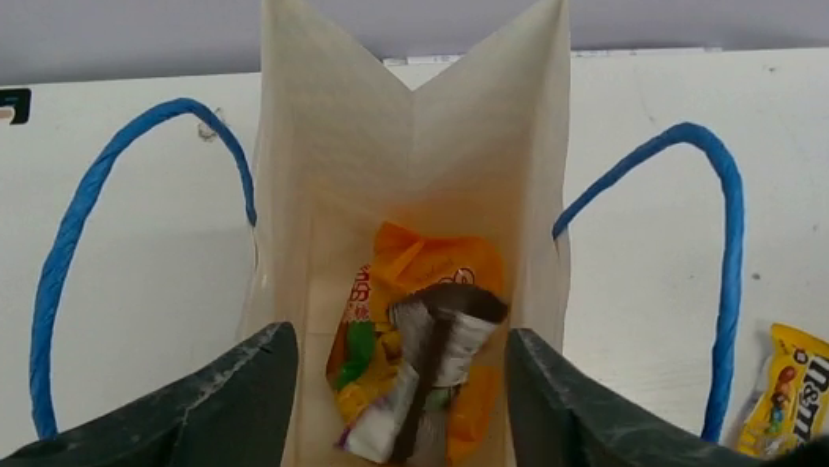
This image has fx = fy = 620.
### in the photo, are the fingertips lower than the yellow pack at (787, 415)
No.

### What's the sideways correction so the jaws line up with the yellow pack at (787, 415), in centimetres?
27.4 cm right.

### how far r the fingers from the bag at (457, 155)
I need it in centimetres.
~18.9 cm.

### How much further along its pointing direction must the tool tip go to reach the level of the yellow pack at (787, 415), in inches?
~4.9 in.

